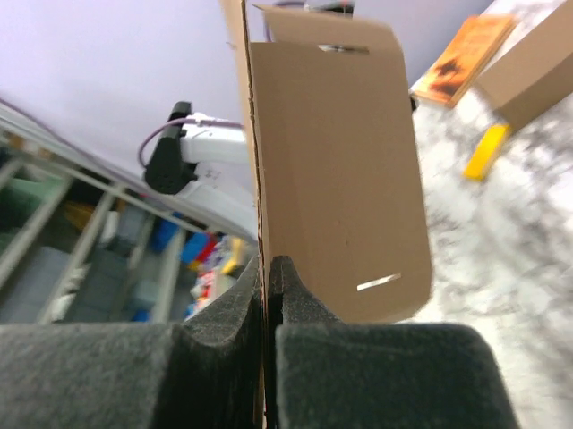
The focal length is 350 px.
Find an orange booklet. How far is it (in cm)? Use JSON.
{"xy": [482, 33], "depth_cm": 63.0}
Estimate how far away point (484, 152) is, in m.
0.520
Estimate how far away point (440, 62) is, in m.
0.693
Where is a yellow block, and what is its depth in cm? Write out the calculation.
Pixel: (486, 152)
Edge pixels: (471, 179), (502, 124)
Span in pixels = √((502 - 471)² + (179 - 124)²) = 63 px
Real span ≈ 9.2 cm
Distance from the camera = focal length × real span / span in pixels = 350 × 9.2 / 63 = 51.1 cm
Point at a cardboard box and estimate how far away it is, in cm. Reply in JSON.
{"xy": [530, 79], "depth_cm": 46.5}
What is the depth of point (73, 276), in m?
2.195
